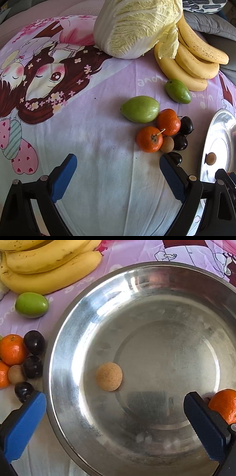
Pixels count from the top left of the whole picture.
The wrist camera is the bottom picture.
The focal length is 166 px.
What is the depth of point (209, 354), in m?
0.157
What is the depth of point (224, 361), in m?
0.150
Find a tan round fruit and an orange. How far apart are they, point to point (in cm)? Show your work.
Tan round fruit: pixel (109, 376), depth ≈ 14.7 cm
Orange: pixel (227, 404), depth ≈ 11.1 cm
Difference across the image ≈ 10.4 cm
Depth difference = 14.7 - 11.1 = 3.6 cm
Total distance = √(difference across the image² + depth difference²) = √(10.4² + 3.6²) = 11.0 cm
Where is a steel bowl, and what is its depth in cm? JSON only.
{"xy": [164, 282], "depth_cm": 18.1}
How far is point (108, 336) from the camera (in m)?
0.186
